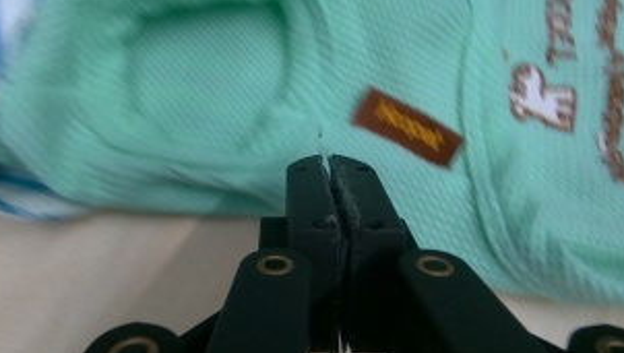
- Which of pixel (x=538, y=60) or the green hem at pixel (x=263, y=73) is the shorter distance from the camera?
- That's the green hem at pixel (x=263, y=73).
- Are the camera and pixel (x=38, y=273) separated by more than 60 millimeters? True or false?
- true
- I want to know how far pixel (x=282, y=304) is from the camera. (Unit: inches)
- Maybe 2.5 inches.
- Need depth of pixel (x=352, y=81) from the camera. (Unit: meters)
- I'd estimate 0.122 meters.
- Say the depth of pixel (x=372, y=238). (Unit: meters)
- It's 0.078 meters away.
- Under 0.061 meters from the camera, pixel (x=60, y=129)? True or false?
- false
